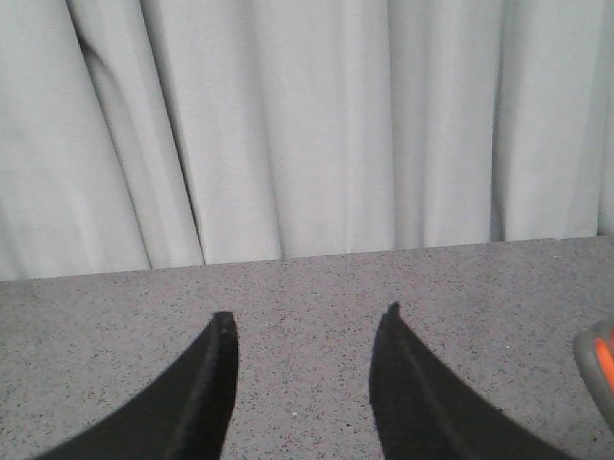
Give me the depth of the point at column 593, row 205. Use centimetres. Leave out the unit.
65.3
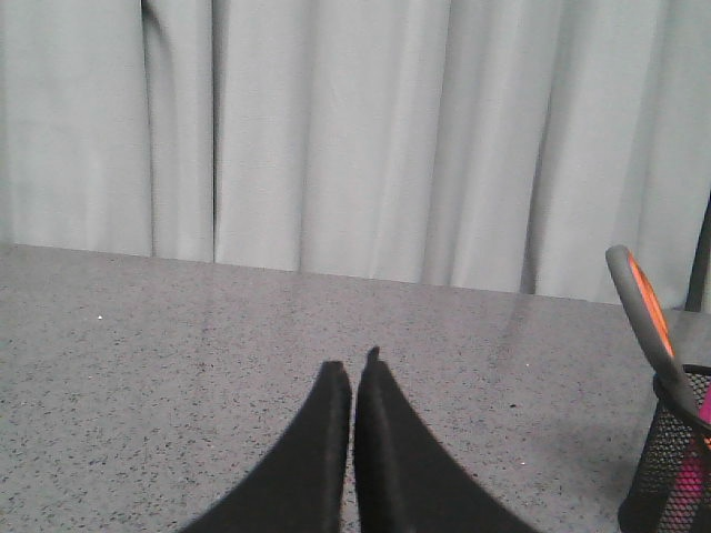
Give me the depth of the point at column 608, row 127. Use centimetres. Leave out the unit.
66.2
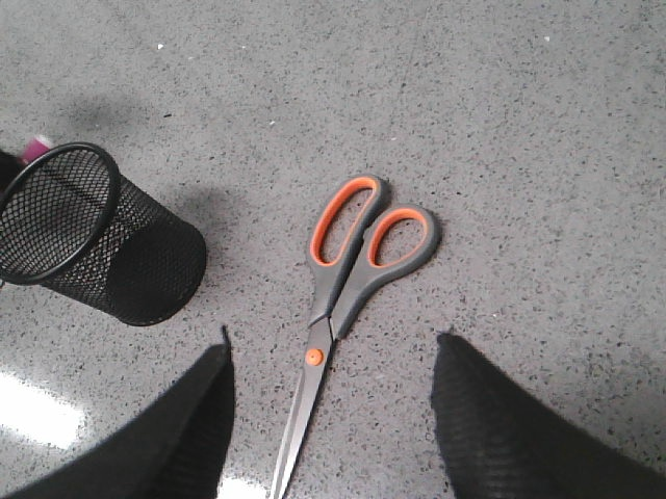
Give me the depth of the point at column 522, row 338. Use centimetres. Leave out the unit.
26.6
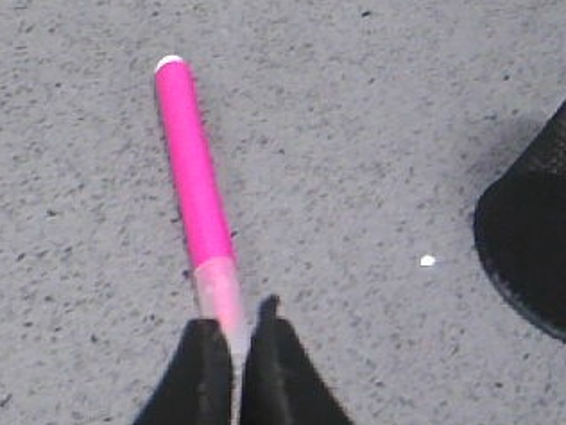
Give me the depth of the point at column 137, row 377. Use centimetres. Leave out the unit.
29.5
